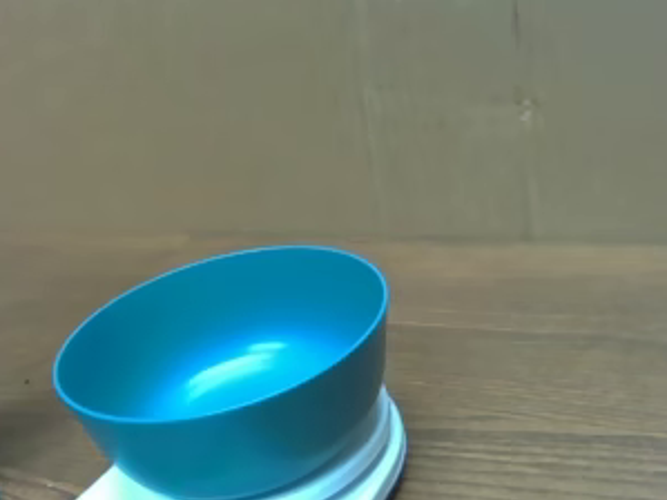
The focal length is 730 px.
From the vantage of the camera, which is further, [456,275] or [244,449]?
[456,275]

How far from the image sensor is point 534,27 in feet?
1.867

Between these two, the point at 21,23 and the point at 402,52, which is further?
the point at 21,23

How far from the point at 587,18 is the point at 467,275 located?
22.0 centimetres

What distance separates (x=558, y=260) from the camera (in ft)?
1.948

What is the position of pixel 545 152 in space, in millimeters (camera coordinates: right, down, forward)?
(178, -81, 602)

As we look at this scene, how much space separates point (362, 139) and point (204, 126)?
0.588 ft

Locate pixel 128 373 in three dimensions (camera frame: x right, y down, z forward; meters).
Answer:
(-0.112, 0.068, 0.400)

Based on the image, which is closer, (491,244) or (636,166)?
(636,166)

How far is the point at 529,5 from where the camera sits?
56.4 centimetres

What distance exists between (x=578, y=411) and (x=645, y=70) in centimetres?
28.3

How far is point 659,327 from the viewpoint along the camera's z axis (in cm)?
47.2

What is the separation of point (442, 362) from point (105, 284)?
1.254 feet

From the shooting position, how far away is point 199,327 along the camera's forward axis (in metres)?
0.435

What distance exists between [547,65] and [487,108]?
0.060 meters

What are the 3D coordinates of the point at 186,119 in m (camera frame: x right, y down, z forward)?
(-0.151, -0.135, 0.760)

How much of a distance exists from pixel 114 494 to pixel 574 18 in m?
0.461

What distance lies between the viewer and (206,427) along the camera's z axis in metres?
0.290

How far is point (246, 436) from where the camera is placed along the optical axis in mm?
297

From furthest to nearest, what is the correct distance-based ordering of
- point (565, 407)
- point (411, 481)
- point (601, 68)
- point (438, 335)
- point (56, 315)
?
1. point (56, 315)
2. point (601, 68)
3. point (438, 335)
4. point (565, 407)
5. point (411, 481)

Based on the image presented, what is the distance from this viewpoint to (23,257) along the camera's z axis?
0.842 meters

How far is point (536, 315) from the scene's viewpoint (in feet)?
1.695

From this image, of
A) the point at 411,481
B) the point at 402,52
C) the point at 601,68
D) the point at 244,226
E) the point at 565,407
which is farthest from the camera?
the point at 244,226
